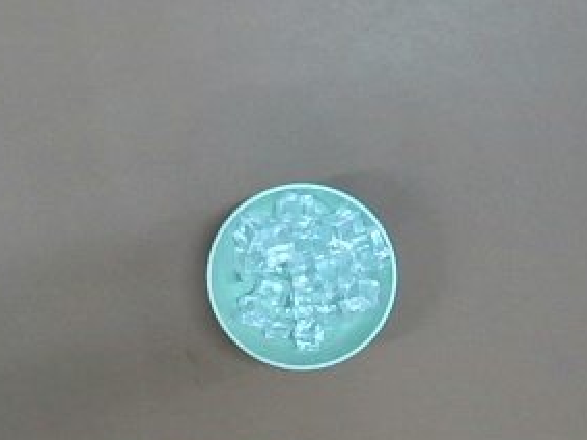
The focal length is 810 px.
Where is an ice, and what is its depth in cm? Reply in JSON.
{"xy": [310, 266], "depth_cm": 58.6}
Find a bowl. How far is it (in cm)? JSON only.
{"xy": [220, 293], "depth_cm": 58.3}
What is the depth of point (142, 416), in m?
0.638
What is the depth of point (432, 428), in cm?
63.3
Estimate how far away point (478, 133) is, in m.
0.605
